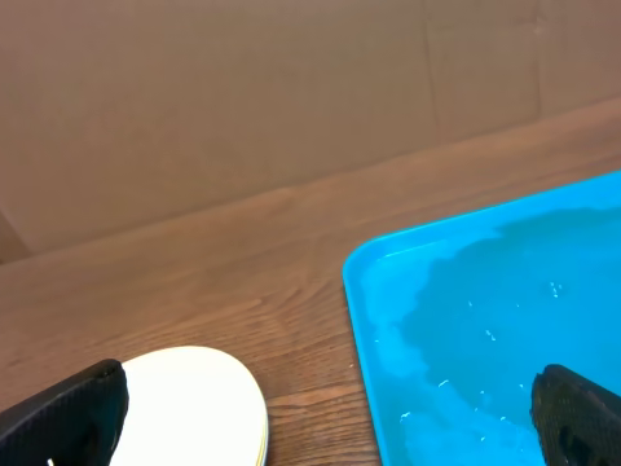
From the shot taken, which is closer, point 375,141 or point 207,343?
point 207,343

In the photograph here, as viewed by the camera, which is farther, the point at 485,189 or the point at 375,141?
the point at 375,141

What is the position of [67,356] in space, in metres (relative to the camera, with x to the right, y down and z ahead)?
(-0.238, 0.121, 0.422)

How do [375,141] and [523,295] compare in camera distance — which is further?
[375,141]

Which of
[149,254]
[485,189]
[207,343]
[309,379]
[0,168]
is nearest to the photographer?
[309,379]

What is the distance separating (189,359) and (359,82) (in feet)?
1.355

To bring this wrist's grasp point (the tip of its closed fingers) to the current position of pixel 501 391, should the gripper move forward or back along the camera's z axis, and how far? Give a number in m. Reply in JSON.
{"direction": "forward", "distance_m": 0.157}

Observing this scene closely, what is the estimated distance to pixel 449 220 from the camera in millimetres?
402

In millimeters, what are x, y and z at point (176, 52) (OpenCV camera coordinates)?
(-171, -232, 546)

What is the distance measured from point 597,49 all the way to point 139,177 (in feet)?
2.180

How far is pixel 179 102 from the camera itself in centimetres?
57.7

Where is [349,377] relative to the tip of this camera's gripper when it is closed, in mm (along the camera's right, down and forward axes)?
(25, 69, 205)

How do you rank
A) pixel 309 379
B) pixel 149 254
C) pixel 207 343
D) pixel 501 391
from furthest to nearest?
pixel 149 254
pixel 207 343
pixel 309 379
pixel 501 391

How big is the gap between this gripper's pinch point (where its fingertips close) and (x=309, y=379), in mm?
227

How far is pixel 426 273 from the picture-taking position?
365mm

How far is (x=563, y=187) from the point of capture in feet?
1.289

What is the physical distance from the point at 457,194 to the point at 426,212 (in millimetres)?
47

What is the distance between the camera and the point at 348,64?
1.813 feet

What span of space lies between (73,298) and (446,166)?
49.3cm

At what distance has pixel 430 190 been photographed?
1.620ft

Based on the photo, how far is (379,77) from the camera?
560 millimetres

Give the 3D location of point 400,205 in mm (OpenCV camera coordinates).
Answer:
(105, -32, 485)

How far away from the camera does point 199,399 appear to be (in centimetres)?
30.8

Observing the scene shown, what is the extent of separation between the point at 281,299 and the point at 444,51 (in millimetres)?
393

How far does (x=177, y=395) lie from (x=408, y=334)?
17.9 cm

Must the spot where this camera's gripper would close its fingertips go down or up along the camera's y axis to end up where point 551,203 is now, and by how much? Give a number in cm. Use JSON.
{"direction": "up", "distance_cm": 6.2}

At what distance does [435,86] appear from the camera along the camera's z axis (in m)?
0.565
